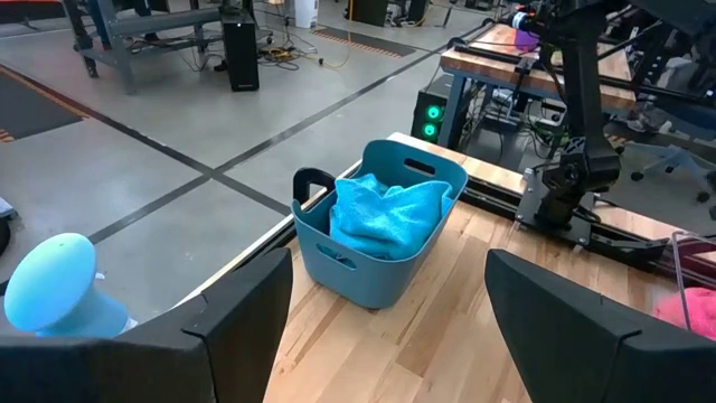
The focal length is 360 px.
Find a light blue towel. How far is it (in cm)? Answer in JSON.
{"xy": [386, 217], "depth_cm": 53.8}
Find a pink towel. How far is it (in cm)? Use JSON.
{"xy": [667, 307], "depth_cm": 52.3}
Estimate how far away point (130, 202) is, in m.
1.950
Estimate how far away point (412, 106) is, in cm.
335.0
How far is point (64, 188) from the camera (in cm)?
198.7
